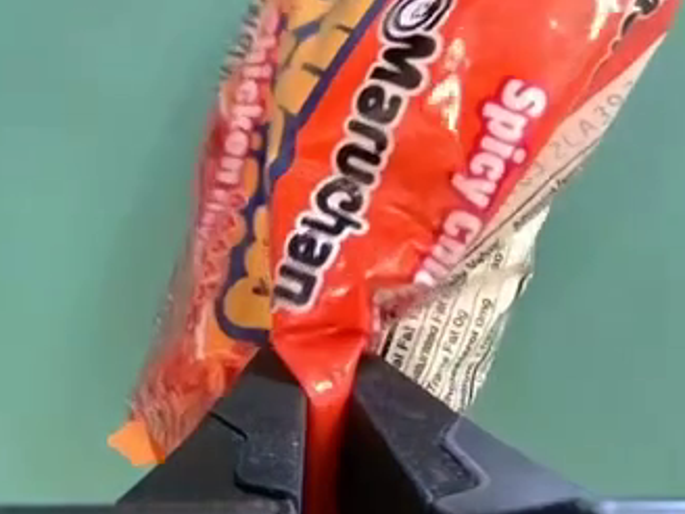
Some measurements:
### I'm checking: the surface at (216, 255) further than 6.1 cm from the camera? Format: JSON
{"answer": true}

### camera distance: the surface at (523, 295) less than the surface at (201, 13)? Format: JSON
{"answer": true}

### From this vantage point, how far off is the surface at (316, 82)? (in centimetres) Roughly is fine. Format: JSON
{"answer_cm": 10}

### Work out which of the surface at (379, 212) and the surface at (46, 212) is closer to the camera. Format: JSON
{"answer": "surface at (379, 212)"}

